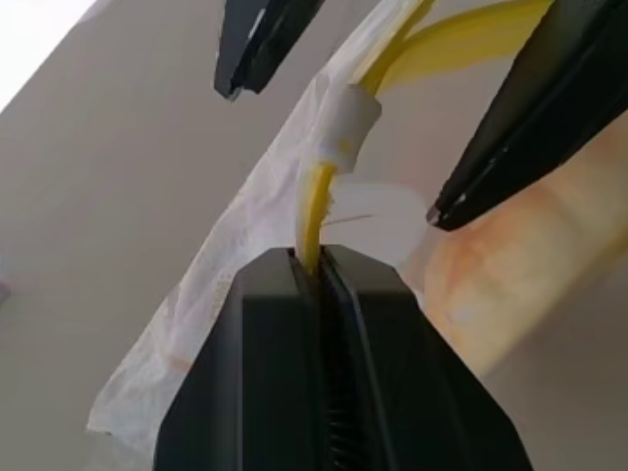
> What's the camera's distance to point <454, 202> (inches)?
4.2 in
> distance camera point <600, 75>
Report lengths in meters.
0.097 m
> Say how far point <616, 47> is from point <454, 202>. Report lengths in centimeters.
3.0 cm
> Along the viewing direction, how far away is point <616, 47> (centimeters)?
9.5 cm
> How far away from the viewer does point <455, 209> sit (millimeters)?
107 mm
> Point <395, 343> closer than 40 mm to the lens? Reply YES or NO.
NO
